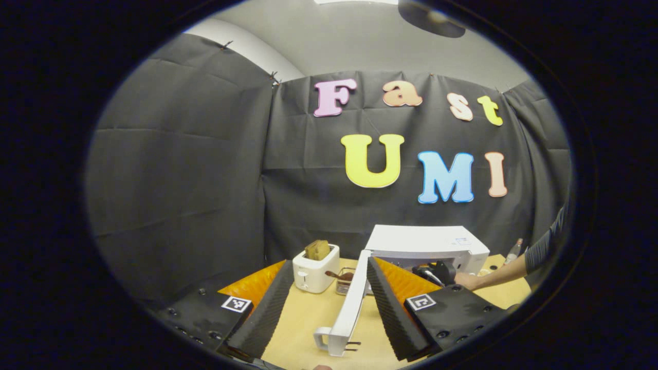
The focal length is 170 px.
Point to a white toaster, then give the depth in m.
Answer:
[314,267], 0.500 m

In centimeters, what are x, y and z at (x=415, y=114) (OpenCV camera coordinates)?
(51.1, -49.2, 79.7)

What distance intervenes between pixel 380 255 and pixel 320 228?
496mm

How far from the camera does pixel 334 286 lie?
1.901 feet

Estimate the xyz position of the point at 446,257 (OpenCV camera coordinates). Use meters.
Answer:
(0.367, 0.253, 0.374)

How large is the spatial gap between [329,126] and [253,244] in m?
0.918

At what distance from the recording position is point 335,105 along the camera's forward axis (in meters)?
0.939

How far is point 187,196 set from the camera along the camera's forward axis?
1.698 ft

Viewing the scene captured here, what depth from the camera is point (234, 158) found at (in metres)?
0.769

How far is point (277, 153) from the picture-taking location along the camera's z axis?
964 millimetres

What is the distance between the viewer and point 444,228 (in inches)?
22.13

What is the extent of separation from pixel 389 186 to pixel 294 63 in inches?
112.60

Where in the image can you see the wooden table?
(308, 318)

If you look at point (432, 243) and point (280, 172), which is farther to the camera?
point (280, 172)

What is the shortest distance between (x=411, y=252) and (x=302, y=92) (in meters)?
1.236

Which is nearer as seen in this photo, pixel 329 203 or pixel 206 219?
pixel 206 219

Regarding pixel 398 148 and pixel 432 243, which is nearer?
pixel 432 243

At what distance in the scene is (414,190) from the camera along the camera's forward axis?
2.639 ft

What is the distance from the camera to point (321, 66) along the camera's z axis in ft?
6.709

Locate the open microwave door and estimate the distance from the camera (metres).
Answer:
[350,308], 0.203 metres
